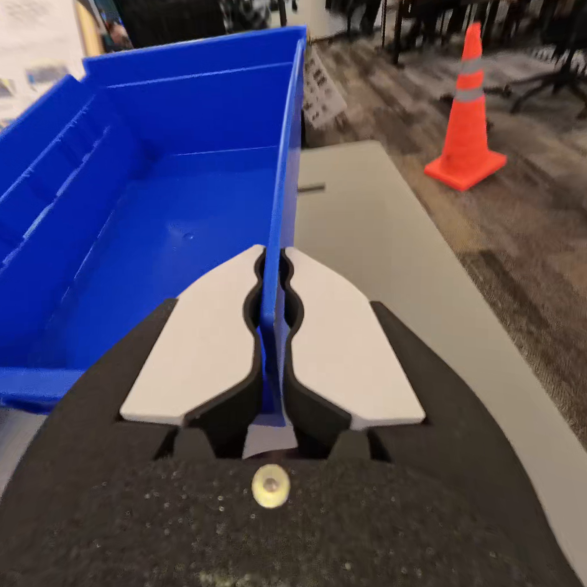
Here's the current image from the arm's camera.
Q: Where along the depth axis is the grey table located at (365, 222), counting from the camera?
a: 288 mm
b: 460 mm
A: b
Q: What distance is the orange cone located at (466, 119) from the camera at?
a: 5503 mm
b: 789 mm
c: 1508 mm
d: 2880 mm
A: c
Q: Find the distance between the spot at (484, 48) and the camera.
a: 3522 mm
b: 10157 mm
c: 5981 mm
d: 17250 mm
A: a
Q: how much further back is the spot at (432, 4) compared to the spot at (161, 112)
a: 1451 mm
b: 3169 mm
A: b
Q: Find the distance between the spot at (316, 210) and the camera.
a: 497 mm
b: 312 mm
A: a
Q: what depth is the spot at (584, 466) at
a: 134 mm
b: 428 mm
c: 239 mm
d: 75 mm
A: c
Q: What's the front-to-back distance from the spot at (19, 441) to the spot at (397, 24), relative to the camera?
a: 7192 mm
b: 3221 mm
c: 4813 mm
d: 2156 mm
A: b
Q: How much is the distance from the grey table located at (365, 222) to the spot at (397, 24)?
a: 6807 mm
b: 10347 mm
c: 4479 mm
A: c
